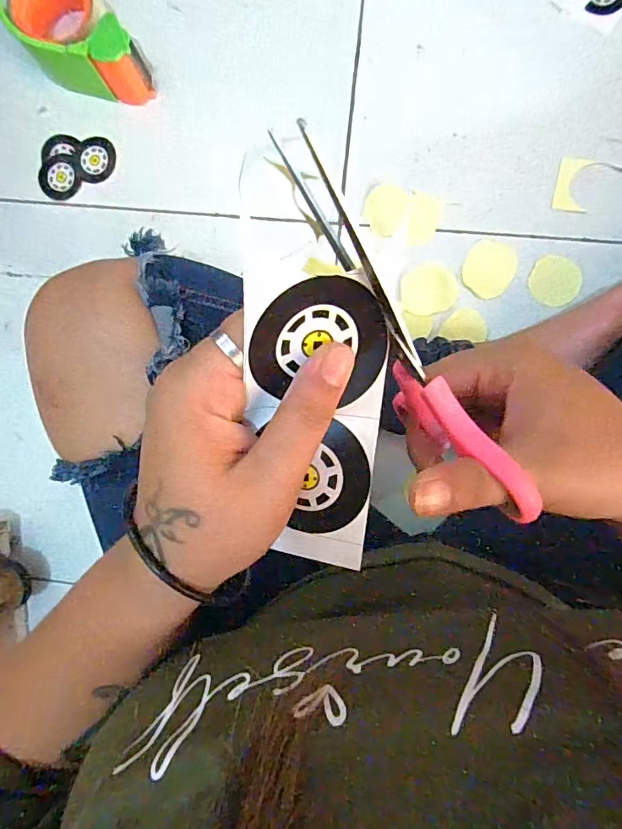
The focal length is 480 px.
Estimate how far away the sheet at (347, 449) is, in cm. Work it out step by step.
Endpoints: (310, 256), (310, 559)
True size ≈ 10.8 cm
Apparent size = 559 − 256 = 303 px
Distance = focal length × true size / apparent size = 480 × 10.8 / 303 = 17.1 cm
